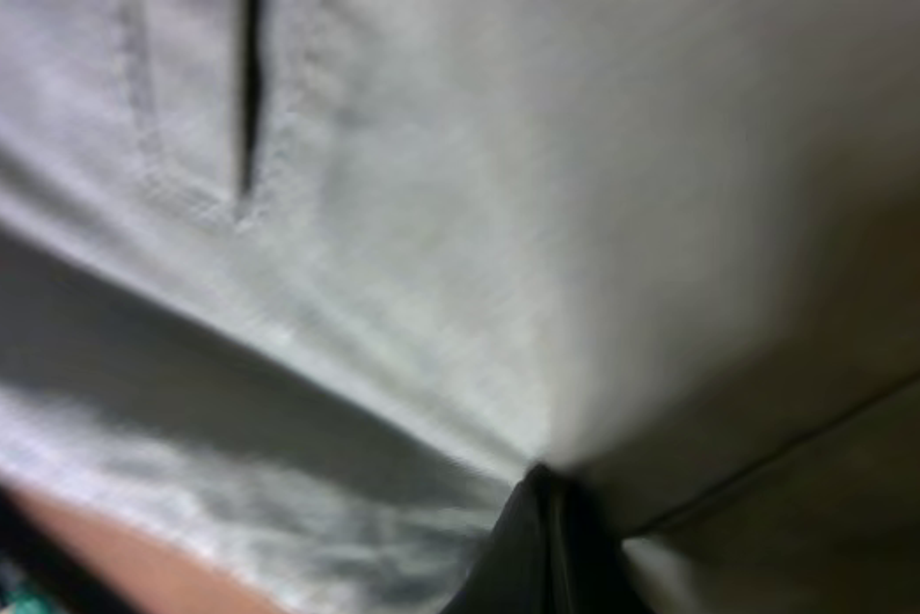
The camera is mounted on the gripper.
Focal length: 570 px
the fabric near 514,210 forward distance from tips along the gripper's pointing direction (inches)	0.4
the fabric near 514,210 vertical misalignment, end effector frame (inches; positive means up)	+2.0
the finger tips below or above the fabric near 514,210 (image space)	below
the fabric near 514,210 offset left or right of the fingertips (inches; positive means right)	-0.2
